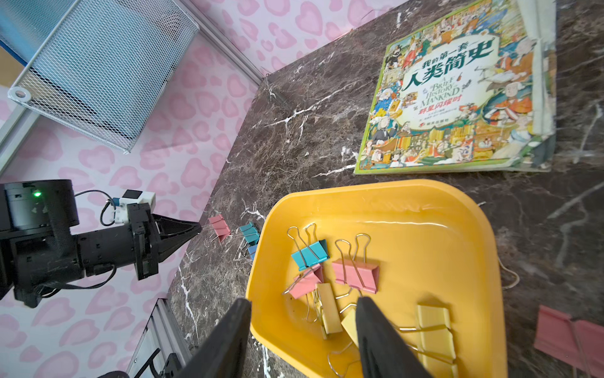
If this shot were printed on clear film and looked at from the back, would the picture book appear on the right or left of the pink binder clip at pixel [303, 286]? Format: JSON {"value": "left"}
Plotting raw top-origin pixel (x, y) centers on a standard y-up chart, which point sits nearer the chart's top, the picture book or the pink binder clip? Format: JSON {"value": "the pink binder clip"}
Suppose this picture is shown in a mirrored, selfie-style preview. Does the pink binder clip appear on the left or right side of the picture book? Format: JSON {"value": "right"}
